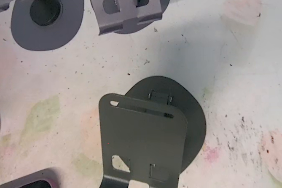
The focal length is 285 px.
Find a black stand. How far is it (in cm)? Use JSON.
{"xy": [150, 142], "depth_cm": 19.4}
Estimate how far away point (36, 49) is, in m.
0.30
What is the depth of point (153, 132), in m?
0.19
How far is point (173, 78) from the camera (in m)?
0.27
